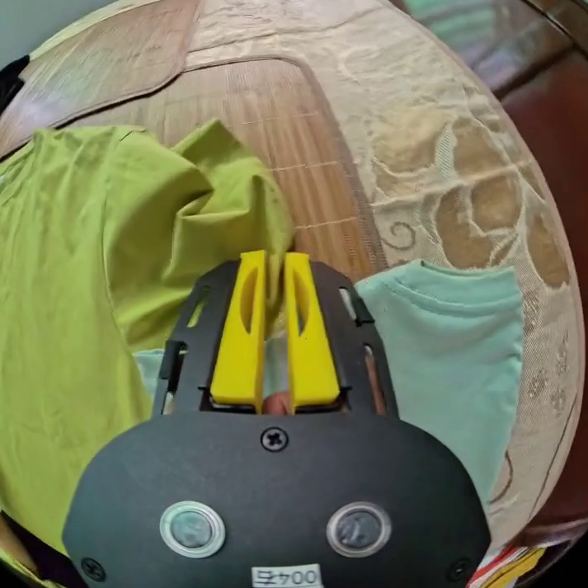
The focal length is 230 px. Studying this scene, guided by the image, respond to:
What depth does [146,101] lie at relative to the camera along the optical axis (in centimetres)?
19.8

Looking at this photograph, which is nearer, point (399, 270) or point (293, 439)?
point (293, 439)

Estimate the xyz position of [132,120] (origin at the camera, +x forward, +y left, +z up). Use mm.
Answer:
(193, 207, 217)

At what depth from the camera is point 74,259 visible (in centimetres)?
16.7

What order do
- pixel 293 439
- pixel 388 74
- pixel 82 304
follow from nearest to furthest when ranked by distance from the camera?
1. pixel 293 439
2. pixel 82 304
3. pixel 388 74

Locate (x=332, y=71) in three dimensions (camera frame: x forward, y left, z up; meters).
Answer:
(0.219, -0.061, 0.300)

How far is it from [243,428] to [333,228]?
0.18 metres

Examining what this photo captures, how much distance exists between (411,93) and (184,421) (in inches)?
13.74

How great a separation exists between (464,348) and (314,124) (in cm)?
26.6

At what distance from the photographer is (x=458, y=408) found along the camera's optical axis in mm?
164

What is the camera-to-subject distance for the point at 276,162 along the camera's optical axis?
205mm

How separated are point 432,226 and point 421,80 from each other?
0.20 meters

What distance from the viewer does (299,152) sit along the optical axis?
0.684 feet

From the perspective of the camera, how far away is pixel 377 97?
207mm

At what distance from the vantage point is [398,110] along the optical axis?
0.20 meters

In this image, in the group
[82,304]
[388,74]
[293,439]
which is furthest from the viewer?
[388,74]

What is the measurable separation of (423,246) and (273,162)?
0.553 feet

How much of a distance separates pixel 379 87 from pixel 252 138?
18.2cm

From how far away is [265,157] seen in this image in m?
0.20

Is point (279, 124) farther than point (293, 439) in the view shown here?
Yes

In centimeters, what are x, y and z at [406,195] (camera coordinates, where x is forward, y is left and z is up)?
(19.8, -11.3, 9.4)

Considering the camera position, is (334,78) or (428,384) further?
(334,78)

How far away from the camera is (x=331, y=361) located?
0.240ft
